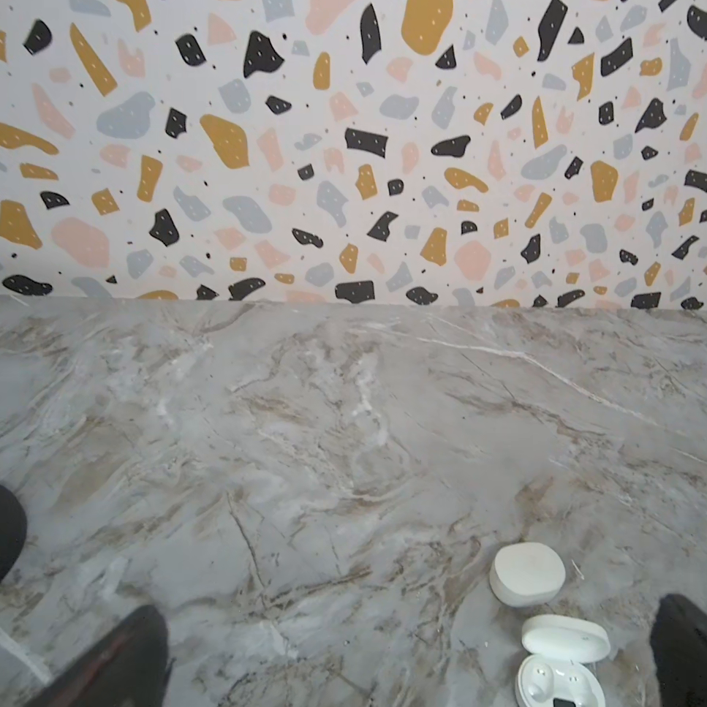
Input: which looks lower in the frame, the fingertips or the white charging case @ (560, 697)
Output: The white charging case @ (560, 697)
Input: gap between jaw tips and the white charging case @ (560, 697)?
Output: Roughly 306 mm
